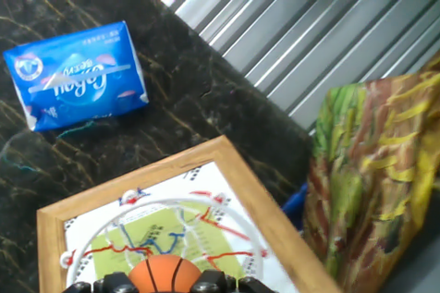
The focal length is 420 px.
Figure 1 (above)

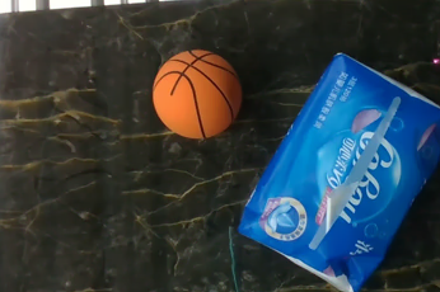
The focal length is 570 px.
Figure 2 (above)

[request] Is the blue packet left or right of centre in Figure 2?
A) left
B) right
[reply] B
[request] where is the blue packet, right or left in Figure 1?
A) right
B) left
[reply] B
